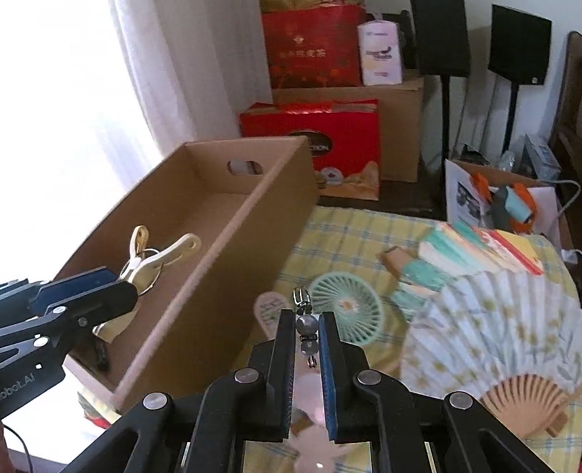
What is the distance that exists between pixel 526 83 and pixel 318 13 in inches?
24.09

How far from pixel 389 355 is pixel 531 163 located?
0.89 metres

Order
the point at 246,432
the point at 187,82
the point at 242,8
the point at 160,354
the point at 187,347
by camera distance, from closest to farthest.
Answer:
the point at 246,432, the point at 160,354, the point at 187,347, the point at 187,82, the point at 242,8

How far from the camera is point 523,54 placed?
0.51 m

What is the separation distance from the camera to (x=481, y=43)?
0.67 meters

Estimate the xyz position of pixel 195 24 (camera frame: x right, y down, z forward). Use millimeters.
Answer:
(-171, -367, 402)

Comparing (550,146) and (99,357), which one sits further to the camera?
(550,146)

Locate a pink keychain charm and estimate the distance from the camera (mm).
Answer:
(313, 457), 204 mm

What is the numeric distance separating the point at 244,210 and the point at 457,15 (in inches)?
26.40

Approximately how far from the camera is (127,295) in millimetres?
143

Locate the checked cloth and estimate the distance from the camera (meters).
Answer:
(337, 229), 0.408 meters

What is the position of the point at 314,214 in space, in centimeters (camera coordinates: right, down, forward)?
(3.4, -3.3, 44.3)

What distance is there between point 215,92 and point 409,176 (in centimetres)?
52.8

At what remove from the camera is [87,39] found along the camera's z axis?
1.049 feet

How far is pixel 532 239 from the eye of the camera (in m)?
0.33

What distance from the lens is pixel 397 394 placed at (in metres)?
0.07

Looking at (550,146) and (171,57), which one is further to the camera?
(550,146)

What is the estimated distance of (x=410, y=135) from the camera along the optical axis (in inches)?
25.74

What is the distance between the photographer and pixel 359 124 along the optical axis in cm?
59.2
